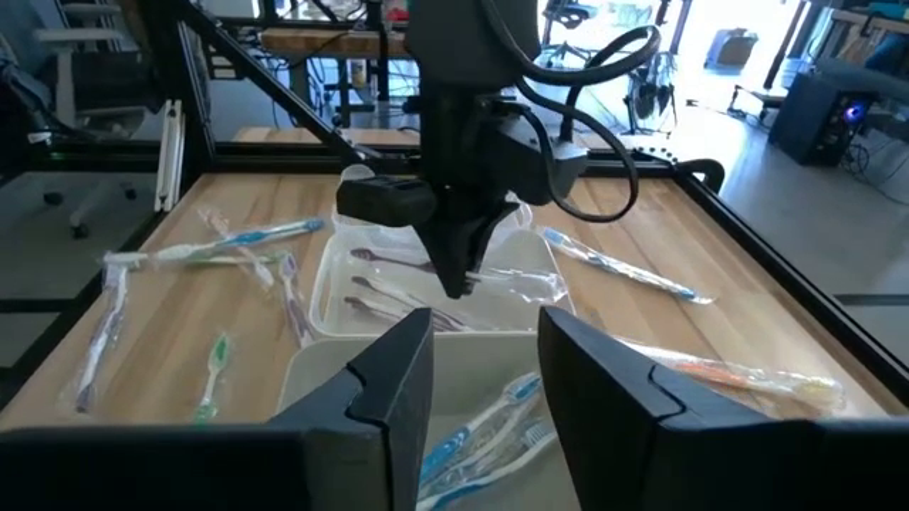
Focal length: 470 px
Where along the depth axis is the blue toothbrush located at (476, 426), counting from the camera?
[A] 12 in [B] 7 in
A
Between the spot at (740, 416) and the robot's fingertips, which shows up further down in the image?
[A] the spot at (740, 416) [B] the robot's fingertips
A
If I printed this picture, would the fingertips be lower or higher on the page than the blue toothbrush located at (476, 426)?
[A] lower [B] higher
B
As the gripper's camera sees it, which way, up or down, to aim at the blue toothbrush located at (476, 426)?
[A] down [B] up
A
